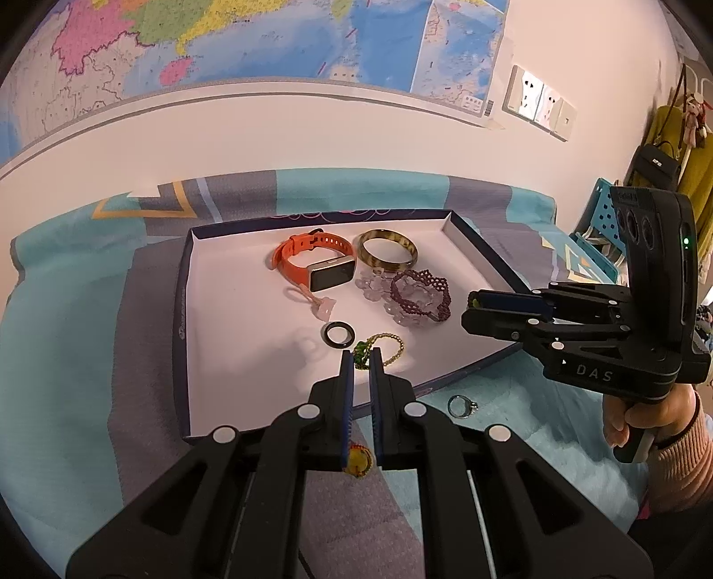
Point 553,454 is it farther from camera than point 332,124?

no

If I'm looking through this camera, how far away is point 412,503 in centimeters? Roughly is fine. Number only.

12

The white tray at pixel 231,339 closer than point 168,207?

yes

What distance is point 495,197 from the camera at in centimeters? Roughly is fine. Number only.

44

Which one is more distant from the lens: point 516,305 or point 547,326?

point 516,305

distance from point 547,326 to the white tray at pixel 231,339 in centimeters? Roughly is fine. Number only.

20

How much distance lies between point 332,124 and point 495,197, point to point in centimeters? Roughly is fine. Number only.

32

